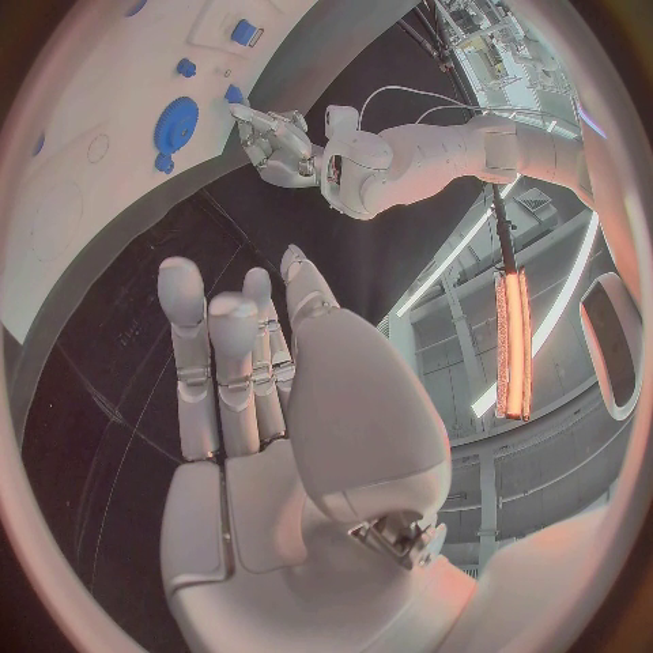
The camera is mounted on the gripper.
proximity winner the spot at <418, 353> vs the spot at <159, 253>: the spot at <159, 253>
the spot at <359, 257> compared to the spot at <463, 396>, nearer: the spot at <359, 257>
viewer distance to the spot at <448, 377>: 93.9 in
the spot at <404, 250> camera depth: 46.1 in
